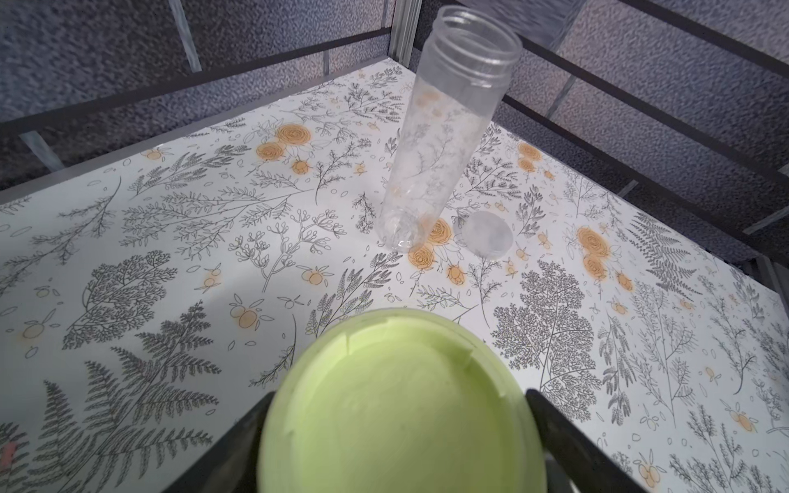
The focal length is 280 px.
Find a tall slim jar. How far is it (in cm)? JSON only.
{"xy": [472, 47], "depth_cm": 15.2}
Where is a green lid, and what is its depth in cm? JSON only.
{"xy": [398, 411], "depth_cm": 8.4}
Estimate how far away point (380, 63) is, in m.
0.51
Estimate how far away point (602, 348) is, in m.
0.27
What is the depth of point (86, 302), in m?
0.19
